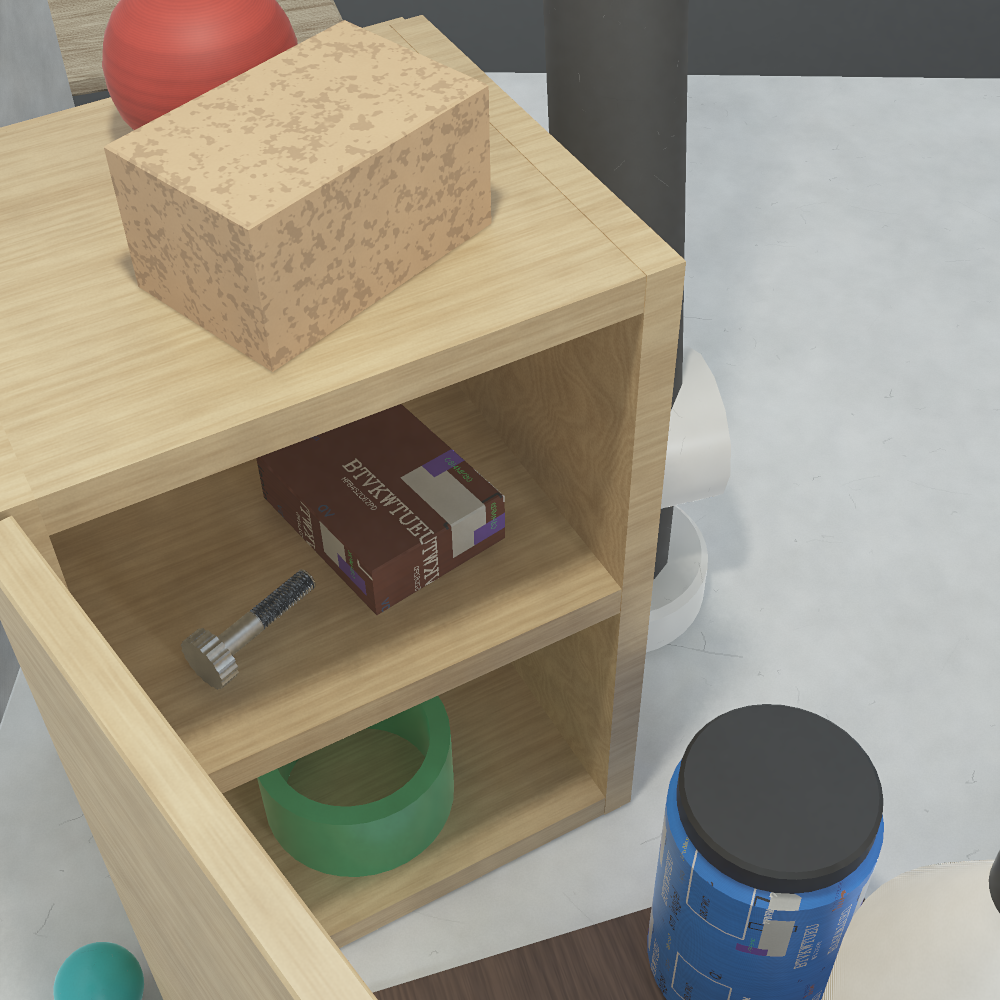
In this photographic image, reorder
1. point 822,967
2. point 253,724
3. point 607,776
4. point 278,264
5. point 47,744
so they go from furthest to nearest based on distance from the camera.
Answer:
point 47,744 → point 607,776 → point 822,967 → point 253,724 → point 278,264

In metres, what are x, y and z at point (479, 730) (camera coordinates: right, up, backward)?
(-0.011, -0.121, -0.738)

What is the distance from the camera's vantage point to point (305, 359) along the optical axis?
0.446 m

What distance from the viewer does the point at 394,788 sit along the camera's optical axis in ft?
2.345

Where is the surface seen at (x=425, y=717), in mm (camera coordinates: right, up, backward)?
(-37, -107, -693)

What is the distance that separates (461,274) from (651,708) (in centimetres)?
36.3

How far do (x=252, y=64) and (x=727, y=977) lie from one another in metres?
0.409

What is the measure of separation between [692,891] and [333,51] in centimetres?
34.8

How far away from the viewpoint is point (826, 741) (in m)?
0.573

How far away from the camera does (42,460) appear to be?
0.416 meters

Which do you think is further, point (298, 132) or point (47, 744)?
point (47, 744)

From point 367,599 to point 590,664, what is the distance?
5.06 inches

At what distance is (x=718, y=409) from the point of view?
0.708m

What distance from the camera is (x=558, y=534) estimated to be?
0.613 m

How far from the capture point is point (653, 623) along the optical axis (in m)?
0.773

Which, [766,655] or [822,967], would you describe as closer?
[822,967]

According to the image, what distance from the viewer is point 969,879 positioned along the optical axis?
38.7 centimetres
